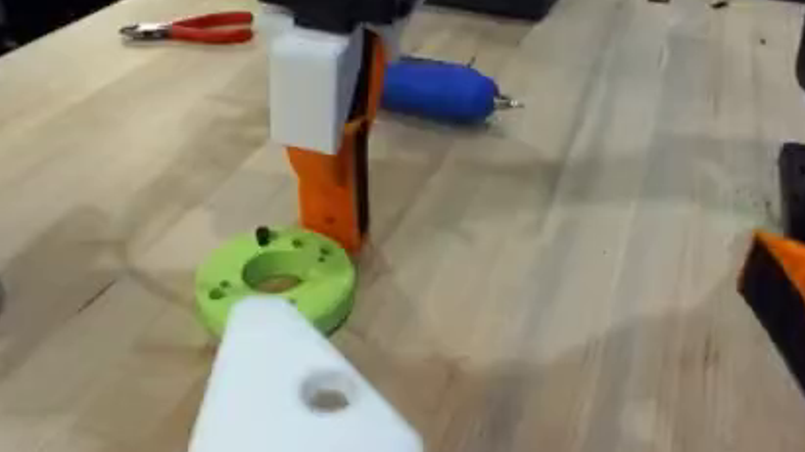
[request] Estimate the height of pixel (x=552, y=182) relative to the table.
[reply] 0.0 in
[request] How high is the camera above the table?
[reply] 11.2 in
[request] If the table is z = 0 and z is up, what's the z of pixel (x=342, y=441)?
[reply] 7.8 in
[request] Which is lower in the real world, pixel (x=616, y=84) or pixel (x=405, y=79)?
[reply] Pixel (x=616, y=84)
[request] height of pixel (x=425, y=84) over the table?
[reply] 1.4 in
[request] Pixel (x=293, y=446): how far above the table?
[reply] 7.8 in
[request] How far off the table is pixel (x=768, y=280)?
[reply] 6.7 in
